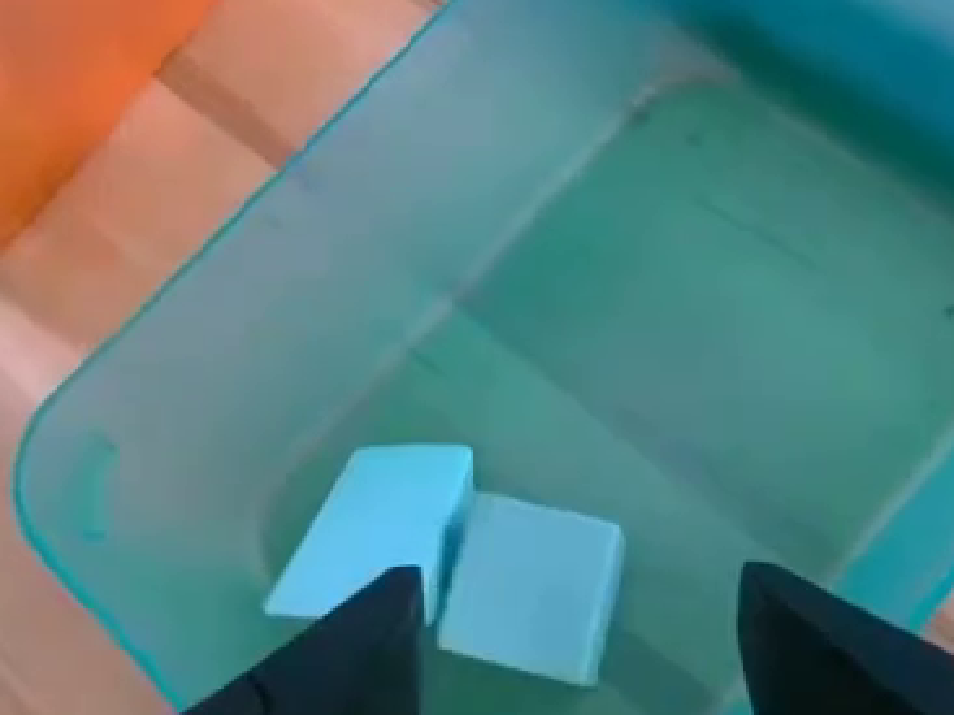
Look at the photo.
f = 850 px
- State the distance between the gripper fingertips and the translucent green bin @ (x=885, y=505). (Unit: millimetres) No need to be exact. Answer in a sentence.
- Right now, the translucent green bin @ (x=885, y=505) is 104 millimetres from the gripper tips.
